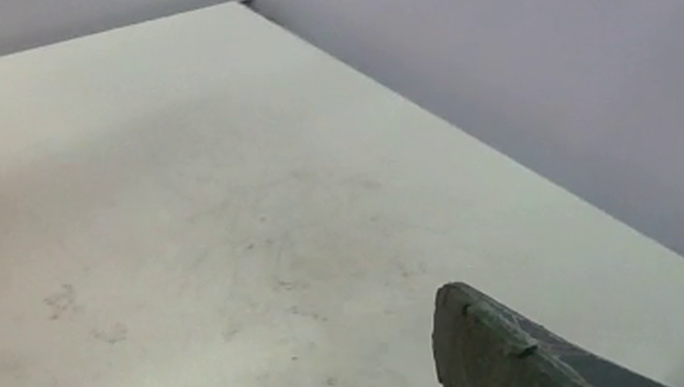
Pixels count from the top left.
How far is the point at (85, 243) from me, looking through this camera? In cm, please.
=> Approximately 62.9 centimetres.
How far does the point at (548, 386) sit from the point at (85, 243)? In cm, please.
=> I get 57.8 centimetres.
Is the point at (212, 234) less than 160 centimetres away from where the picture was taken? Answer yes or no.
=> yes
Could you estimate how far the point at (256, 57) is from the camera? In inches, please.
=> About 37.9 inches from the camera.
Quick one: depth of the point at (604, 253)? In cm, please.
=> Its depth is about 80.0 centimetres.
